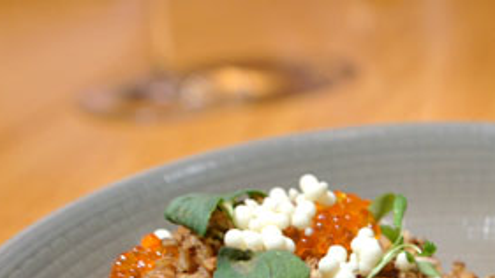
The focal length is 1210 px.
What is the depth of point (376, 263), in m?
0.21
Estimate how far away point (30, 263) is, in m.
0.21
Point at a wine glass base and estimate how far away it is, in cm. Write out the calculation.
Position in the image: (206, 88)
Edges: (80, 102), (351, 71)
Size in pixels = sqrt((351 - 80)^2 + (102 - 71)^2) = 273 px
Physical size: about 8.0 cm
Distance = focal length * physical size / size in pixels = 1210 * 8.0 / 273 = 35.5 cm
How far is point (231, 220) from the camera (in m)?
0.21
